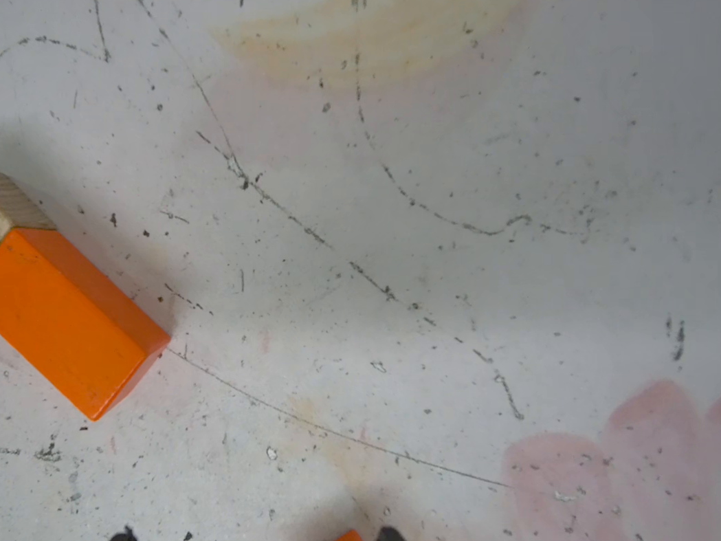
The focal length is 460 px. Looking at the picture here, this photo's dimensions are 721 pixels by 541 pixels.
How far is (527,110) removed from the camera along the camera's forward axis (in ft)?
0.596

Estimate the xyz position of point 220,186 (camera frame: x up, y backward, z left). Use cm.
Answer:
(2.9, -16.7, 5.3)

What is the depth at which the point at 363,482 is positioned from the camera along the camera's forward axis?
17.8 cm

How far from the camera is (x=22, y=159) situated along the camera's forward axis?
0.155m

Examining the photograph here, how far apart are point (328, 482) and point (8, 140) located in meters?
0.174

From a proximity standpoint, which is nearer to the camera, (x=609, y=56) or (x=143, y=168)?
(x=143, y=168)

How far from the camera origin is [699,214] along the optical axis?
191mm

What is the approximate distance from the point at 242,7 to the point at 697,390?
204 millimetres

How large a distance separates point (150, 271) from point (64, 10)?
9.6cm

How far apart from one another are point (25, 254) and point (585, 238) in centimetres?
19.1

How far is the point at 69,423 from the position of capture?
16.0 cm

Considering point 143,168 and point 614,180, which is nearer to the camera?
point 143,168

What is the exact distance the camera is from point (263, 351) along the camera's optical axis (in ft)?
0.561

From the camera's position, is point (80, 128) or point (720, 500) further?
point (720, 500)

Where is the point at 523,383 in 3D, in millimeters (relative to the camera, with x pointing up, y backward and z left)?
(-39, -185, -55)

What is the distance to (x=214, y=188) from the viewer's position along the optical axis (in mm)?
167

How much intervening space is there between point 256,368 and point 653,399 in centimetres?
14.1

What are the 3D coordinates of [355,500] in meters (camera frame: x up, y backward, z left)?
(-0.082, -0.177, 0.003)

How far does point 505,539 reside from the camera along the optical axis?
0.185 metres

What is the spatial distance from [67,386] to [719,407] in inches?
8.83

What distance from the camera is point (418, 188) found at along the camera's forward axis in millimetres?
177
